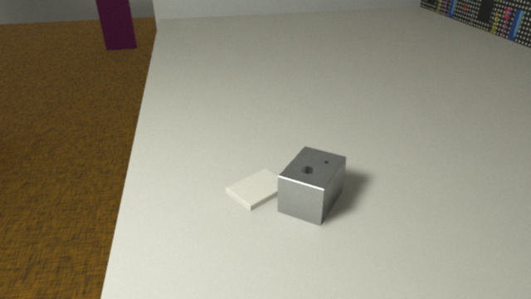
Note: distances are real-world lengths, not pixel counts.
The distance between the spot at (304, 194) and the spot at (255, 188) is 6.7 centimetres.
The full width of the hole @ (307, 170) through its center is 1.3 centimetres.
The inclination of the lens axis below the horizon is 31 degrees.
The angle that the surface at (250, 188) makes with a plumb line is 90 degrees.
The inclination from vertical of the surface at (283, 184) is 0 degrees.
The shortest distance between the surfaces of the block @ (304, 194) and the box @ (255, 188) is 0.4 centimetres.
